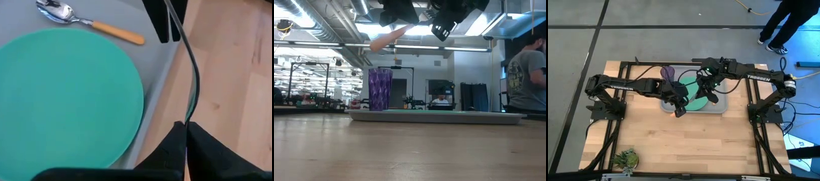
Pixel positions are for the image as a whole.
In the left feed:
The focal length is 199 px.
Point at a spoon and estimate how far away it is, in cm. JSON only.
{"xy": [84, 20], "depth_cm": 36.3}
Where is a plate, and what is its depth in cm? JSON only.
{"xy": [48, 101], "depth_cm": 30.7}
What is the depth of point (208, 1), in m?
0.448
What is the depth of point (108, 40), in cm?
36.7
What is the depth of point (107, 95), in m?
0.325
